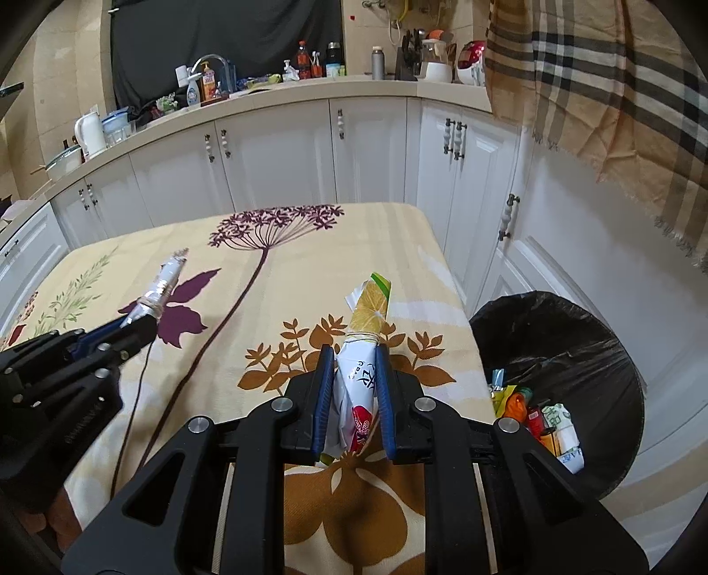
**Question:** Is the black-lined trash bin at (571, 336) farther from the camera than the surface at (472, 438), or is it the other way around? Return JSON.
**Answer:** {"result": "black-lined trash bin at (571, 336)"}

**Question:** Depth estimate for the surface at (214, 400), please. Report lengths in cm. Return JSON.
**Answer:** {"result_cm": 15.1}

**Question:** Can you tell how far the surface at (244, 128) is from the camera in cm? Return JSON.
**Answer:** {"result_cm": 82.4}

